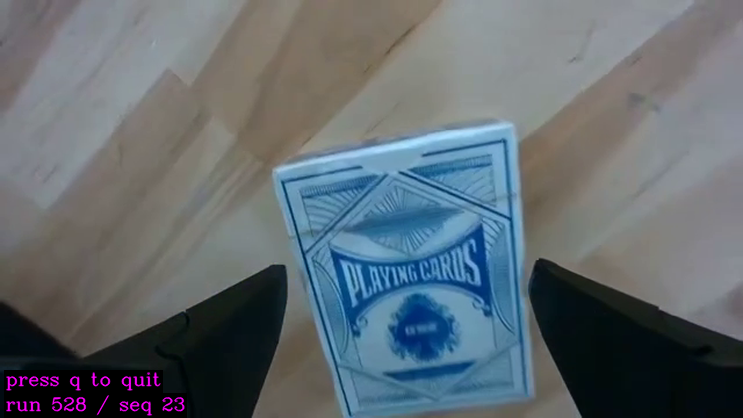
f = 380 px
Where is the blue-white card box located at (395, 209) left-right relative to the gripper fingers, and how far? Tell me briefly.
Just about 0.5 centimeters left.
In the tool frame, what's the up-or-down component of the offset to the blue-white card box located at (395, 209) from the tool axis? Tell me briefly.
You need 2.1 centimeters up.
